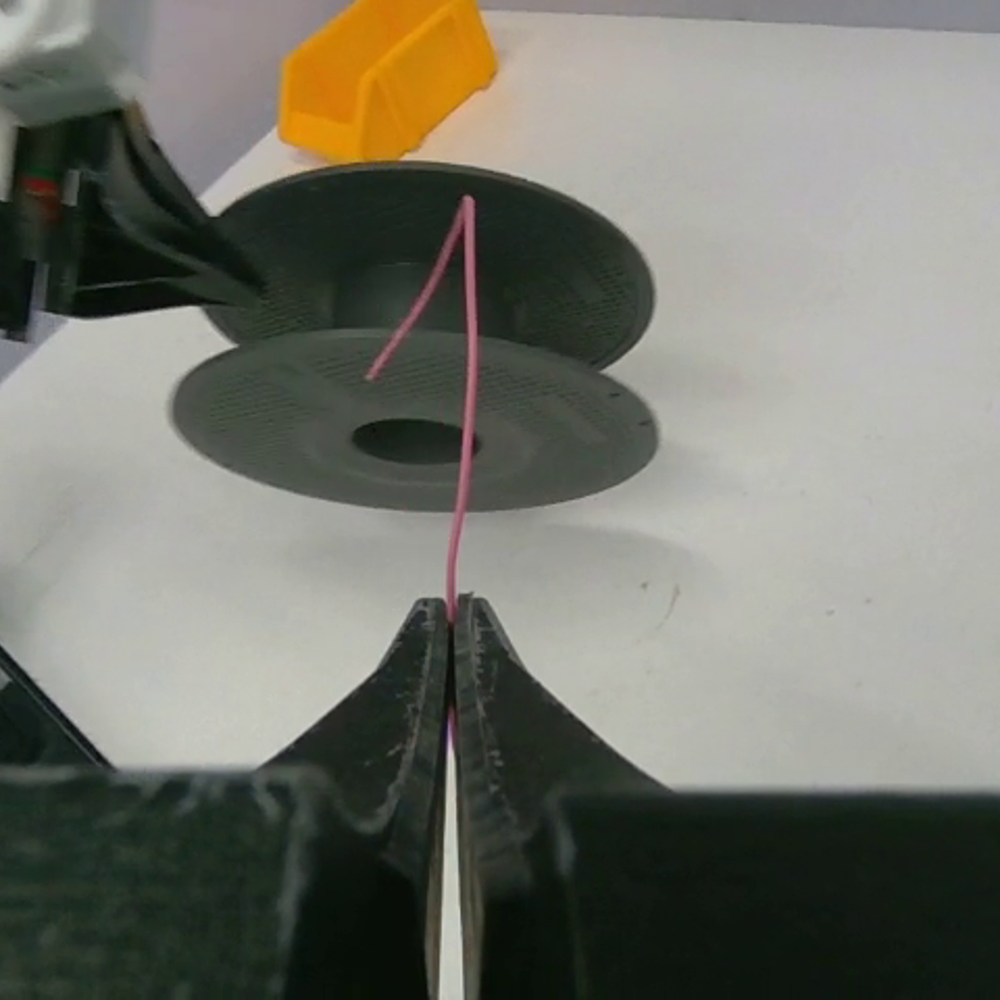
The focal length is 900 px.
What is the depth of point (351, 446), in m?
0.37
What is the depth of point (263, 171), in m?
0.82
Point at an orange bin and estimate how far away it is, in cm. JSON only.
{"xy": [390, 67], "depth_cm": 69.9}
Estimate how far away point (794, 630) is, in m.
0.41
